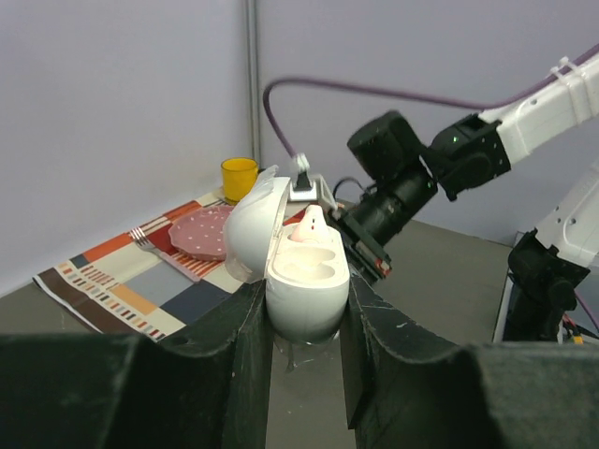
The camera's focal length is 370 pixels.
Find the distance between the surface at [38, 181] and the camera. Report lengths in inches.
Roughly 24.6 inches.
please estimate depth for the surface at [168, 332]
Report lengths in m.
Roughly 0.541 meters.
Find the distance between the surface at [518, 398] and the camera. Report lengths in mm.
Roughly 31 millimeters.
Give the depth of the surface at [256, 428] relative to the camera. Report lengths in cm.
Roughly 8.9 centimeters.
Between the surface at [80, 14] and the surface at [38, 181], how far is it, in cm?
Roughly 29.1 centimeters.
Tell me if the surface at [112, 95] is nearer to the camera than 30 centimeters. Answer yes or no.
No.
